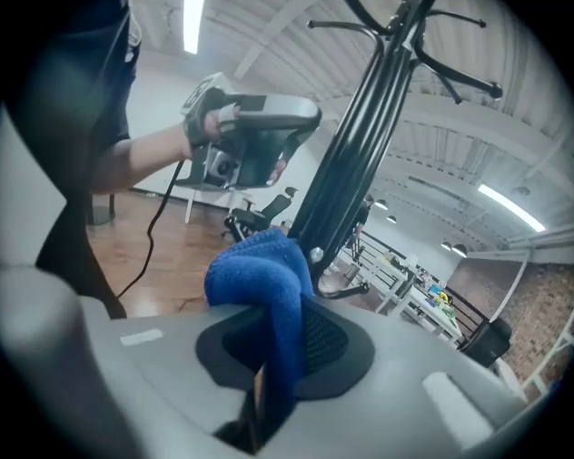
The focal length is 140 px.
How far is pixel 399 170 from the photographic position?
3.029 meters

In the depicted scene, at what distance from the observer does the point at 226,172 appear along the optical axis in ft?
0.457

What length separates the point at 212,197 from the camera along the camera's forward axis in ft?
10.162

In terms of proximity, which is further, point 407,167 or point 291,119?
point 407,167

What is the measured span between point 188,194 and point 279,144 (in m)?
3.515

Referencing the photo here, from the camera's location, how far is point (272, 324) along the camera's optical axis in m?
0.084

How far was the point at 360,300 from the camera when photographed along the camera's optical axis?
2084 mm

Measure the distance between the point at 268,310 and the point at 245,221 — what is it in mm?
2062

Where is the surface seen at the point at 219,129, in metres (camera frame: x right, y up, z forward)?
(-0.069, 0.101, 0.113)

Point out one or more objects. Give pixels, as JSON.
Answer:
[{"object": "cloth", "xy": [278, 347]}, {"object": "pole", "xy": [351, 197]}]

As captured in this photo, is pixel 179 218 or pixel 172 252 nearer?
pixel 172 252

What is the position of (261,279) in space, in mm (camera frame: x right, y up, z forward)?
(-17, -32, 86)

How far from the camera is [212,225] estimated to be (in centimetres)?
247.7

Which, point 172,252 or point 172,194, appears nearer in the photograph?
point 172,252

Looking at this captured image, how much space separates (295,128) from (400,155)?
3.842 metres

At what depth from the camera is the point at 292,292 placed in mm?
88

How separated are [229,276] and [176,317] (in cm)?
4.4

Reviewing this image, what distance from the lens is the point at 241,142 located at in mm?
123
